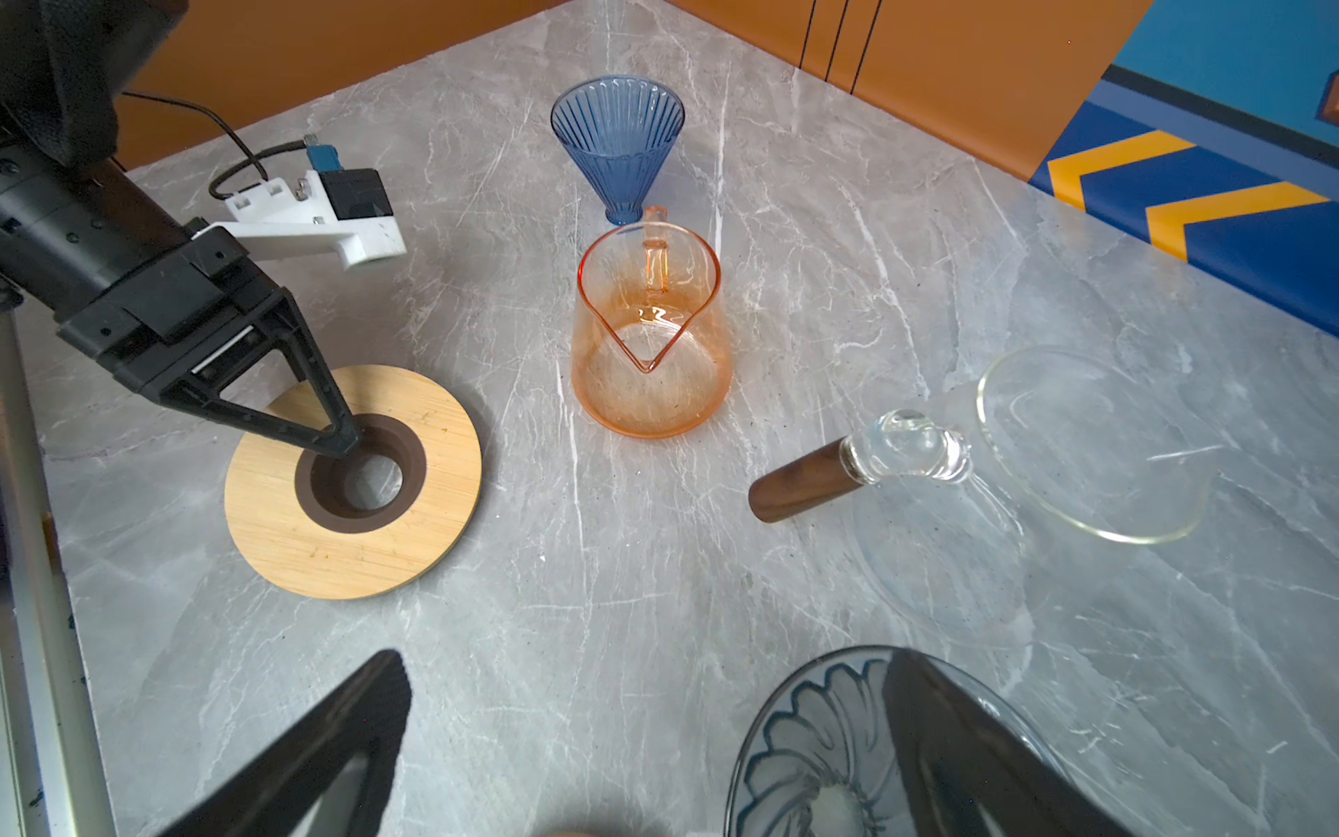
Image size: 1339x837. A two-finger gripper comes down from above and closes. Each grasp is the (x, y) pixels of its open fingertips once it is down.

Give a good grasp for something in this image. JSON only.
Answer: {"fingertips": [[567, 308], [727, 305]]}

